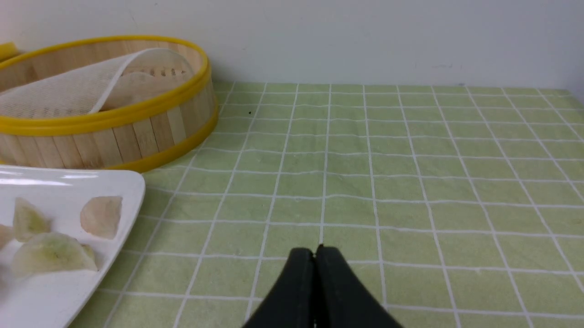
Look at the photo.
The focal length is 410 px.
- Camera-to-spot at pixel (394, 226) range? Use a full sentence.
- The spot at pixel (394, 226) has a depth from the camera of 35.5 centimeters.
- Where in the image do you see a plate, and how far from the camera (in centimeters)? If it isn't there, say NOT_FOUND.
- (114, 182), 38.8 centimeters
